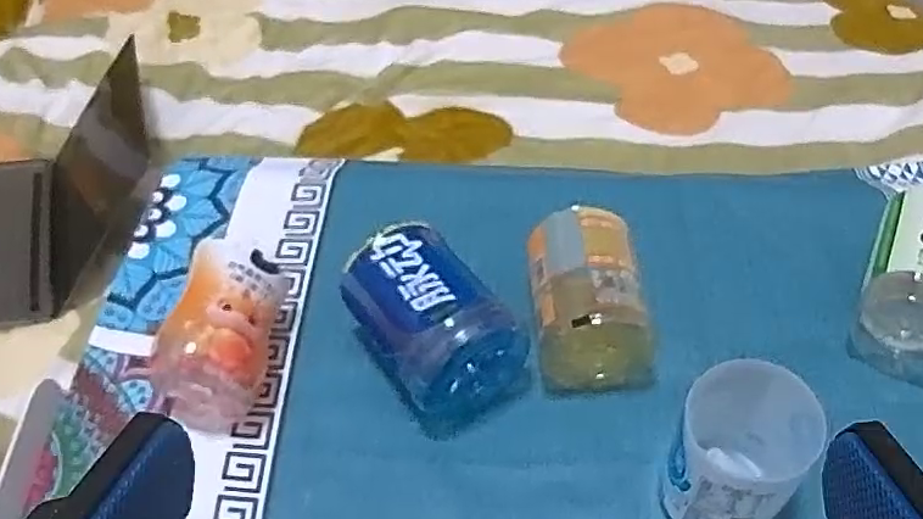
**To bring the blue bottle at pixel (438, 321) toward the laptop, should the gripper drag it rightward in the image? Return JSON.**
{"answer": "no"}

**Which word wrongly describes where the yellow bottle at pixel (592, 302) is relative to the blue bottle at pixel (438, 321), left or right? Return JSON.**
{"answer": "left"}

**For an observer way out past the laptop and the translucent white cup, facing the camera, which would be the background object, the laptop or the translucent white cup? Return JSON.**
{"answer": "the translucent white cup"}

**Starting from the middle of the photo, should the arm slide left or right to avoid the translucent white cup? Return JSON.**
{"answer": "left"}

**Should a gripper that must stay clear of the pink-orange bottle at pixel (221, 331) avoid moving left from the laptop, as seen by the camera? Return JSON.**
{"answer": "no"}

**Which way does the translucent white cup slide in the picture if it's pulled away from the pink-orange bottle at pixel (221, 331), left or right? Return JSON.**
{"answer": "right"}

